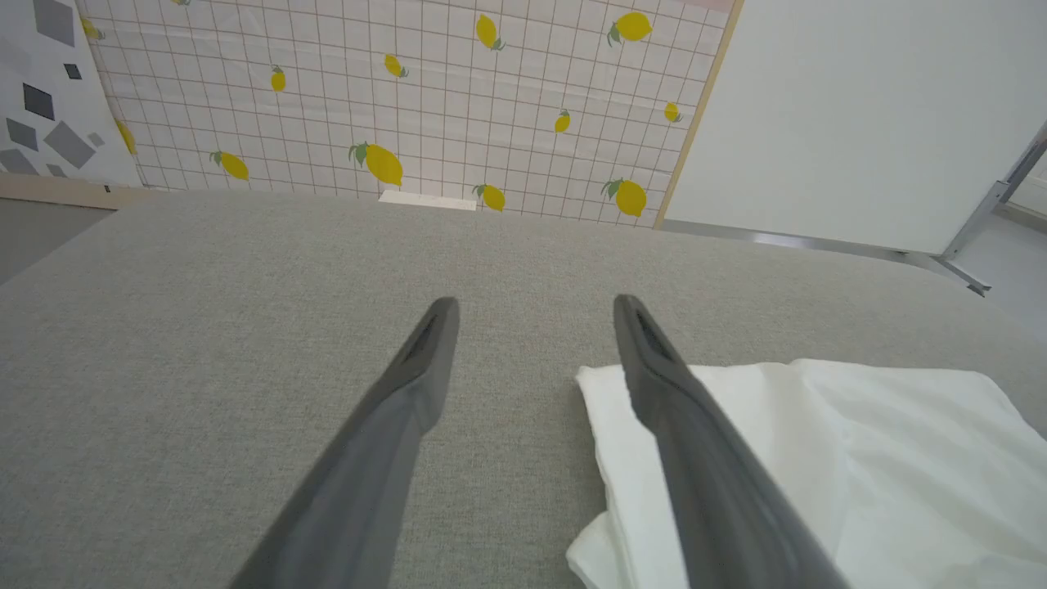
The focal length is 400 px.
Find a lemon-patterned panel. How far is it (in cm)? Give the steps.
Position in the image: (409, 99)
Edge pixels: (113, 113), (694, 113)
Size in the image = 694 - 113 = 581 px
True size ≈ 128.7 cm
Distance = focal length × true size / size in the image = 400 × 128.7 / 581 = 88.6 cm
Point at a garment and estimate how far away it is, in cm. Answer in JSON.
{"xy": [860, 457], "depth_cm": 24.2}
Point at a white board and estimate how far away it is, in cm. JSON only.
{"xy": [867, 114], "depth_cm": 106.3}
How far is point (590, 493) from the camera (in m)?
0.210
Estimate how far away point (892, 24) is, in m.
0.933
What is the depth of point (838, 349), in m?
0.336
